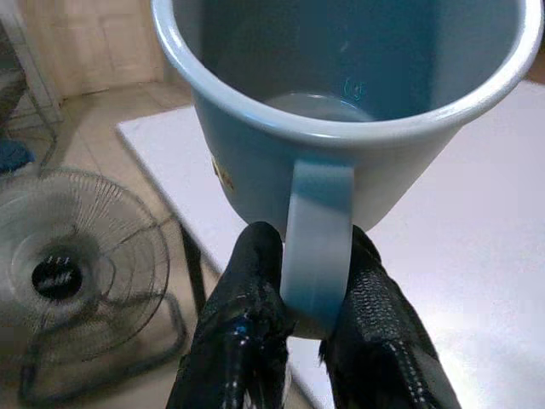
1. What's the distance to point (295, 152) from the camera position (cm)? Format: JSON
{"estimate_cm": 6.6}
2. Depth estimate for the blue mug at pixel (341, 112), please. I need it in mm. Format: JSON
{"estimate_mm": 156}
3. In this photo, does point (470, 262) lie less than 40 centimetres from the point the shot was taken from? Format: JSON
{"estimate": true}
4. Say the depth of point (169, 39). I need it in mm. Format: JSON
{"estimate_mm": 72}
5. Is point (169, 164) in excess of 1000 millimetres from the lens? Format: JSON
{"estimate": false}
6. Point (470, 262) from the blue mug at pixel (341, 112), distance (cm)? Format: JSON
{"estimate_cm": 21.5}
